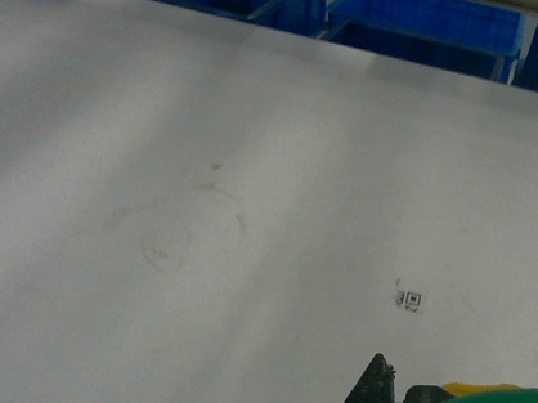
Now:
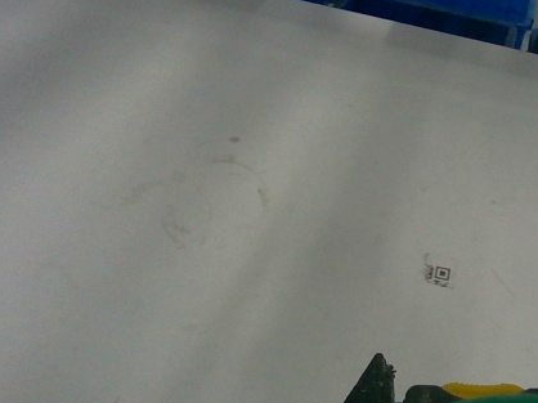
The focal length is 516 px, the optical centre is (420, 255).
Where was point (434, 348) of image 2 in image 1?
[403, 372]
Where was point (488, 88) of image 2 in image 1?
[465, 119]
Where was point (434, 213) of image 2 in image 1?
[408, 240]
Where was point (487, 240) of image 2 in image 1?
[458, 266]
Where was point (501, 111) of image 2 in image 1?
[476, 141]
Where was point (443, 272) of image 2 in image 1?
[414, 298]
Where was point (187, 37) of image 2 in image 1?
[174, 67]
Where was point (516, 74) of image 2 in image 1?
[493, 106]
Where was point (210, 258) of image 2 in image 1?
[186, 282]
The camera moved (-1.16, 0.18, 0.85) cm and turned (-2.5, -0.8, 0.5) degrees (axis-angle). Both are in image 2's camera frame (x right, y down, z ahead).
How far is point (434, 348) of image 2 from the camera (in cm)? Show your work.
In image 1: (403, 372)
Lens distortion: small
With the camera's turn undone = (403, 372) rotated by (2.5, 0.8, -0.5) degrees = (411, 349)
Shift in x = 411 − 434 = -23 px
Pixels from centre = 411 − 420 = -9 px
Depth = (focal length × move right − pixels from centre × move ahead) / shift = (516 × (-1.16) − (-9) × 0.85) / (-23) = (-598.56 − (-7.65)) / (-23) = -590.91 / (-23) = 25.7 cm
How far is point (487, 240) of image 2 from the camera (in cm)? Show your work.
In image 1: (458, 266)
Lens distortion: small
With the camera's turn undone = (458, 266) rotated by (2.5, 0.8, -0.5) degrees = (465, 243)
Shift in x = 465 − 487 = -22 px
Pixels from centre = 465 − 420 = 45 px
Depth = (focal length × move right − pixels from centre × move ahead) / shift = (516 × (-1.16) − 45 × 0.85) / (-22) = (-598.56 − 38.25) / (-22) = -636.81 / (-22) = 28.9 cm
